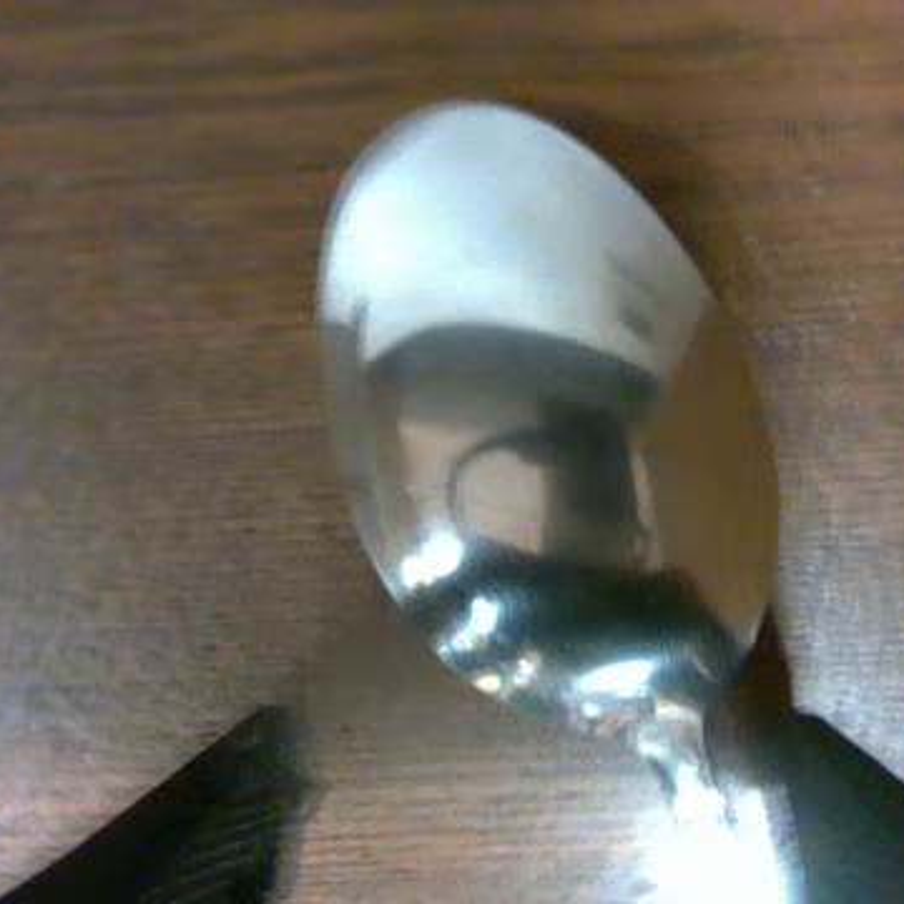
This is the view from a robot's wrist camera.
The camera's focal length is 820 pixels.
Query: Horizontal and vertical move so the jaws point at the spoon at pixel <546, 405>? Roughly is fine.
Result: 0 centimetres right / 4 centimetres up.
